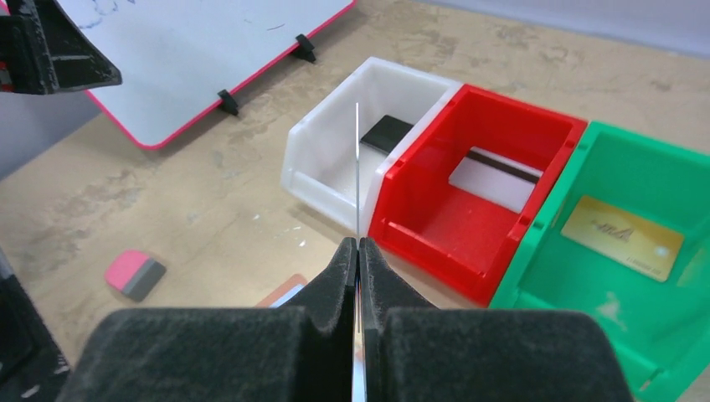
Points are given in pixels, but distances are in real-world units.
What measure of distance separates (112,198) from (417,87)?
41.8 centimetres

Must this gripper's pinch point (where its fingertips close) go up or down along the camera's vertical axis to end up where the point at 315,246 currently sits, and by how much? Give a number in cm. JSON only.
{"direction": "down", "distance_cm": 2.6}

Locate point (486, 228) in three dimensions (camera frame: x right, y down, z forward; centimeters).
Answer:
(12.2, 2.0, 35.4)

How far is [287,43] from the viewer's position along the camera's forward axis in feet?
1.819

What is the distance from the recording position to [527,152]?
14.55 inches

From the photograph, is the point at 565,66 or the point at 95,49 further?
the point at 565,66

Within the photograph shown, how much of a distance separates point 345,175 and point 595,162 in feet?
0.828

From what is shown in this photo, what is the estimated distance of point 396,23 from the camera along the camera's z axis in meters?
0.604

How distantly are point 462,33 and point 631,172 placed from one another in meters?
0.347

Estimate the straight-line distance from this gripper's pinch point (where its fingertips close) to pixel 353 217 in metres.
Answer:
0.200

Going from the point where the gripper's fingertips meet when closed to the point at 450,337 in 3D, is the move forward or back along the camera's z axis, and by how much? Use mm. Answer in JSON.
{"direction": "back", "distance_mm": 117}

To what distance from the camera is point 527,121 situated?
0.341 m

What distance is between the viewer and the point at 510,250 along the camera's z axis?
0.266 meters

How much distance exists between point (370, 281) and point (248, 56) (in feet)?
1.737

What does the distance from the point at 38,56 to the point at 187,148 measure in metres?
0.270

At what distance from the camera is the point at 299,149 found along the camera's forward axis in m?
0.377

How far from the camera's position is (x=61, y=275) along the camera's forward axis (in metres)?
0.418

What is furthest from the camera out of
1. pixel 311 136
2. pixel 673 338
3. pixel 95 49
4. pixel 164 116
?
pixel 164 116

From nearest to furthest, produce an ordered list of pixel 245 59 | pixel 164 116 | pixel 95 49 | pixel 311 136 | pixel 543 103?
1. pixel 95 49
2. pixel 311 136
3. pixel 543 103
4. pixel 164 116
5. pixel 245 59

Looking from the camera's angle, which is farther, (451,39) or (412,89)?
(451,39)

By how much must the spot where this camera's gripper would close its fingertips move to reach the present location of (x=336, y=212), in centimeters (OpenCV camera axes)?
(-2.3, -1.0, 21.1)

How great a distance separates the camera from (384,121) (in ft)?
1.510

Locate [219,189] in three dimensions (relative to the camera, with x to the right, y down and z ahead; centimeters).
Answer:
(-17.7, -2.2, 45.2)

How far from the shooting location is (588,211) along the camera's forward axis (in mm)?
344

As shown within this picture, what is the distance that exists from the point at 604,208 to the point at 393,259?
207 millimetres

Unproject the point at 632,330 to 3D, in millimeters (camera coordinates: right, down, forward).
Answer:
(213, 97, 283)

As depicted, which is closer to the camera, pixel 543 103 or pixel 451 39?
pixel 543 103
